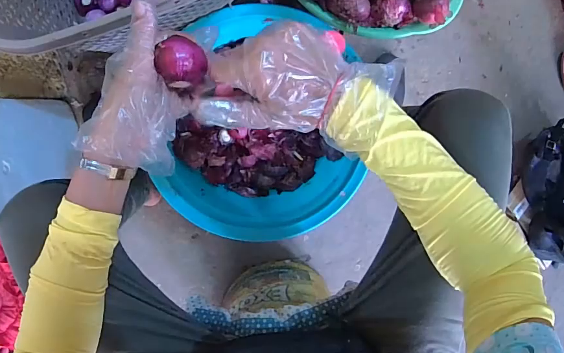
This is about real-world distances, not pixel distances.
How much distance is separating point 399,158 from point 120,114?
0.749 feet

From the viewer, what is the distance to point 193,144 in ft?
2.388

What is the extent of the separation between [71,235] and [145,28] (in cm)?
18.9

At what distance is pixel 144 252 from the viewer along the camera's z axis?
85.4 centimetres

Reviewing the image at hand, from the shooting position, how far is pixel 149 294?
0.417 meters

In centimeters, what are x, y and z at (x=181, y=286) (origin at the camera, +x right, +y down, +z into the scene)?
(-21.6, 25.2, 86.7)

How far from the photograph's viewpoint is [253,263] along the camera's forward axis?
0.887m

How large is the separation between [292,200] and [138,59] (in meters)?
0.495

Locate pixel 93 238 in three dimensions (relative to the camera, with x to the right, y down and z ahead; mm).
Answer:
(-156, 57, 311)

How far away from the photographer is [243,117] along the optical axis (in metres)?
0.334

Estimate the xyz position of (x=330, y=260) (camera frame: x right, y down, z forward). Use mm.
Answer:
(111, 184, 868)

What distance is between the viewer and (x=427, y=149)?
1.062 ft

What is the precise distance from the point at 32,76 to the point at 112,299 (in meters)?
0.498

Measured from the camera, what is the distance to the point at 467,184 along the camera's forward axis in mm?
320

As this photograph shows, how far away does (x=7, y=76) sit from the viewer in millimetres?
543

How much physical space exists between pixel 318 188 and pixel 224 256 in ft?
0.918

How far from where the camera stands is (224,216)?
2.227ft
